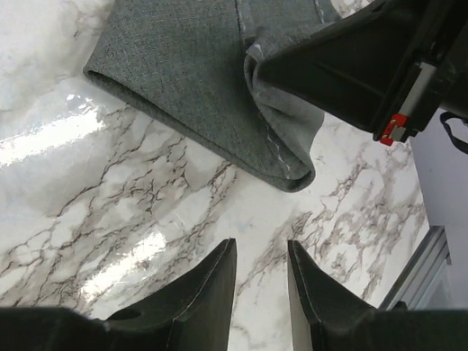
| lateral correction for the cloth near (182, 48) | Left |
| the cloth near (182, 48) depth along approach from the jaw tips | 7 in |
